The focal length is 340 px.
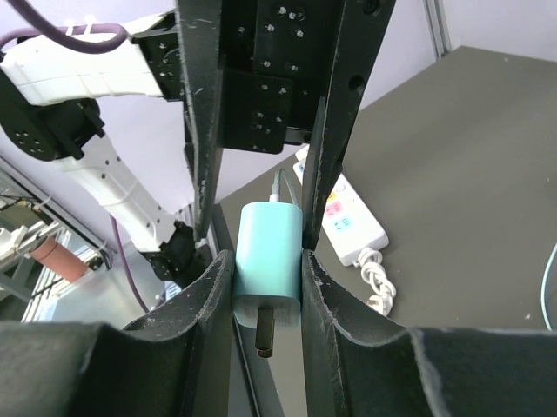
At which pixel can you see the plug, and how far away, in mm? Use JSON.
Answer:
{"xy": [267, 254], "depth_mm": 131}

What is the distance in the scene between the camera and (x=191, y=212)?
0.882 m

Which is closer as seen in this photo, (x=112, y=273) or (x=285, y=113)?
(x=285, y=113)

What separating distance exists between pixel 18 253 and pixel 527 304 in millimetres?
1432

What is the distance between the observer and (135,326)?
71 mm

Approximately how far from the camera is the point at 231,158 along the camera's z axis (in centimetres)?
88.2

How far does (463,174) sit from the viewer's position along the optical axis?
54.7 centimetres

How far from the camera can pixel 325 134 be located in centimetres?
15.6

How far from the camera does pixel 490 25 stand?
0.715m

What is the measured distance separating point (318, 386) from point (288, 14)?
150 mm

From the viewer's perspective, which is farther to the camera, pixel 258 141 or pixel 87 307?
pixel 87 307

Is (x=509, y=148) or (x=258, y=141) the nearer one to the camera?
(x=258, y=141)

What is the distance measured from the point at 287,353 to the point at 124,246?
2.046 feet

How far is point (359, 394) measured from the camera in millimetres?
56

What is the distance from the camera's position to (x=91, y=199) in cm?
83.6

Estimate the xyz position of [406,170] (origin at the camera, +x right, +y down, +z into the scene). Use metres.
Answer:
(0.232, -0.074, 0.613)

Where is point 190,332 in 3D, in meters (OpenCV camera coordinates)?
(-0.016, 0.023, 0.063)

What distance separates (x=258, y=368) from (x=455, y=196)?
1.289 feet
